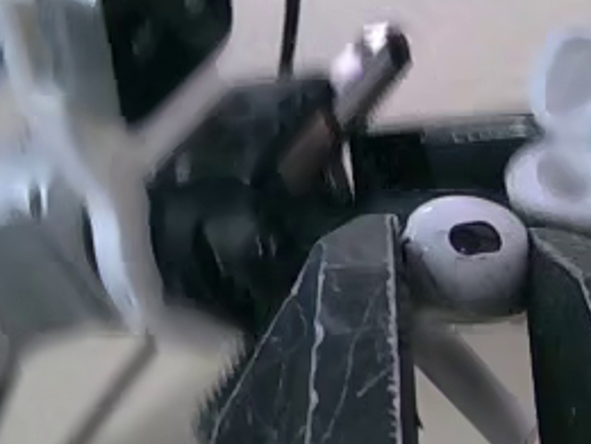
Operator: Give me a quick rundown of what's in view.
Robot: Two dark gripper jaws hold what looks like a white earbud with a dark oval opening, with more smooth white plastic at the right edge. Behind them is blurry black and white equipment, against a pale beige background.
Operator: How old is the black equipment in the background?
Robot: I can't tell its age from a photo.
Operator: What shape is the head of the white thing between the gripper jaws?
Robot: It's rounded, like a small bulb.
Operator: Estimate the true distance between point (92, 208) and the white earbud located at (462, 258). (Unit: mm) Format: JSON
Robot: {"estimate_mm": 138}
